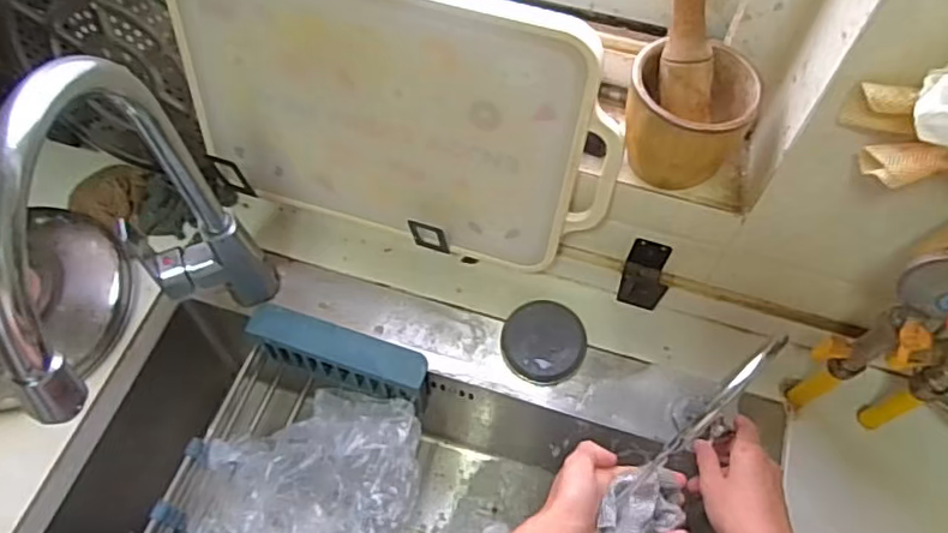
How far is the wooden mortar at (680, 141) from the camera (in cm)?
58.4
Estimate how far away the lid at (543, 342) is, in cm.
70.9
